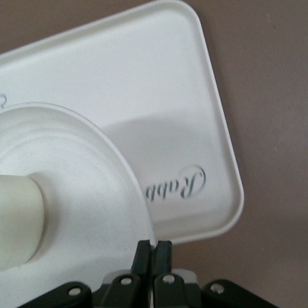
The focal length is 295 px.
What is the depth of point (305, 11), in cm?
25.7
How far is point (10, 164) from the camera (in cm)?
20.2
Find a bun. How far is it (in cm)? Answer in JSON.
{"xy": [2, 224], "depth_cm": 17.0}
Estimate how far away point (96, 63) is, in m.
0.28
